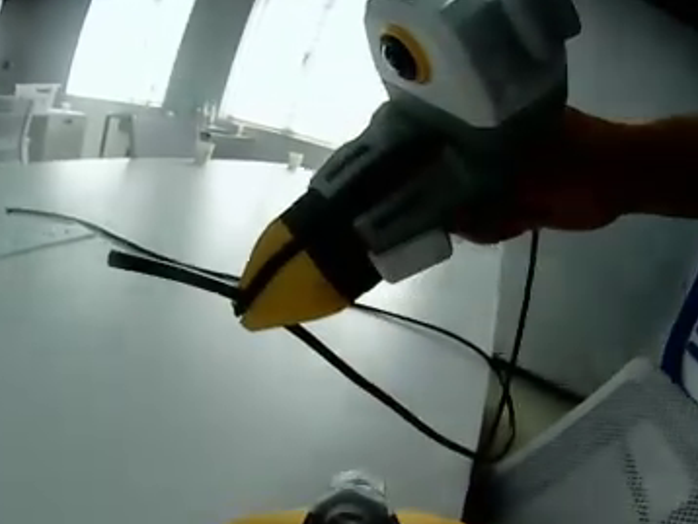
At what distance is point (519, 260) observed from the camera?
2.261 metres

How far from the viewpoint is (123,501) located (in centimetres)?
18.2

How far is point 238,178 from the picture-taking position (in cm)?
131.8

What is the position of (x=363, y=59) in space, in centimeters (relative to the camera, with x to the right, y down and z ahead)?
(9.8, -141.9, 262.5)

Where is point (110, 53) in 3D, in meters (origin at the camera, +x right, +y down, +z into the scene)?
(-2.529, -2.376, 3.520)

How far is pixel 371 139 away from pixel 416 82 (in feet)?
0.149

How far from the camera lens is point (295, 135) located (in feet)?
9.356

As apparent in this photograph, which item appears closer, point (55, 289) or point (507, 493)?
point (507, 493)

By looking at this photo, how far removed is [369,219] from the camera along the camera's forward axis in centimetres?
17.6

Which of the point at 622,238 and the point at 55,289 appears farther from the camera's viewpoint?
the point at 622,238

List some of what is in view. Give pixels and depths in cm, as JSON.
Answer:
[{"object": "gland", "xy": [348, 513], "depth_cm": 10.1}]

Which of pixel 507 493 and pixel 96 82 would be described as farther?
pixel 96 82

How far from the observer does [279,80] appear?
2903mm

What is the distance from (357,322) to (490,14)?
0.435 m

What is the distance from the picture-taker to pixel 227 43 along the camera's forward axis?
3003 millimetres

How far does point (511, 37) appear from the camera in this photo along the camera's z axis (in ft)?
0.419

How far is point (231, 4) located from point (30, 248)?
11.122ft

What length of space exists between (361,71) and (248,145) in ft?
3.199
